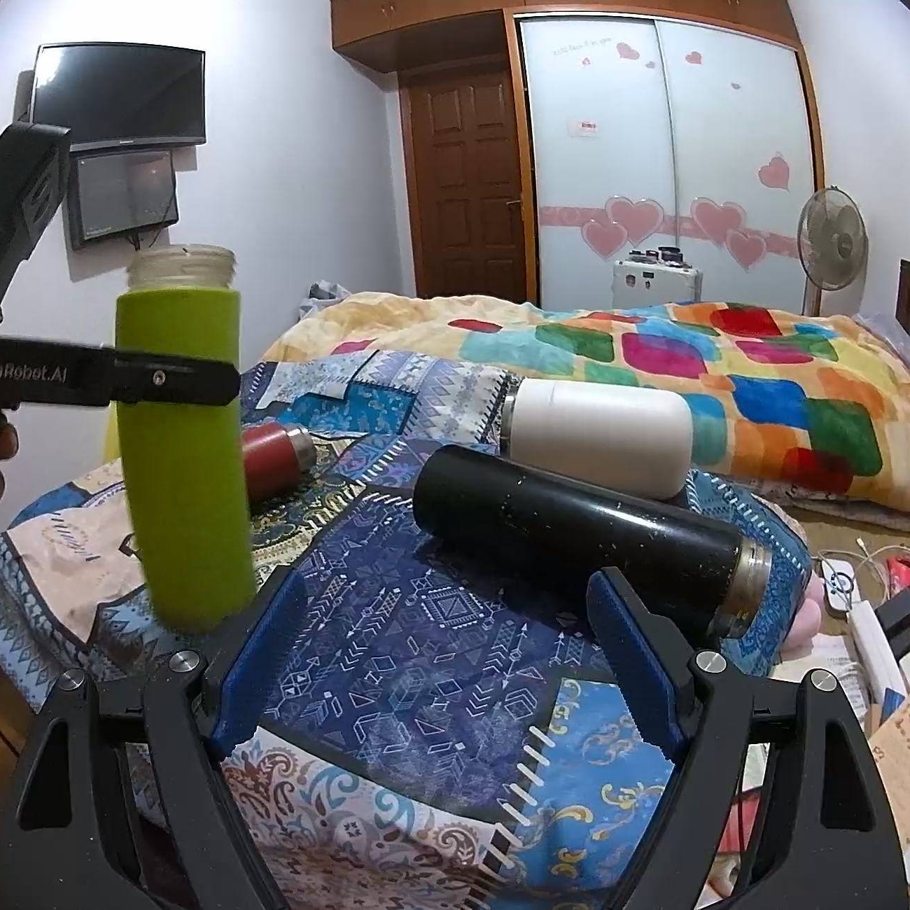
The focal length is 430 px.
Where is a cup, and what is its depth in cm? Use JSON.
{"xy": [184, 448], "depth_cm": 14.9}
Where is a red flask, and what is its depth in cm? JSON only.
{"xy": [275, 451], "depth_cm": 33.6}
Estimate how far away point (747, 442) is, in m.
0.522
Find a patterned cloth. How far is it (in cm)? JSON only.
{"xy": [415, 630], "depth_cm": 22.1}
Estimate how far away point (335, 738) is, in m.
0.162
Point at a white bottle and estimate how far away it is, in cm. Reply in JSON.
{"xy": [597, 435], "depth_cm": 28.1}
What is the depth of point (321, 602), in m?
0.244
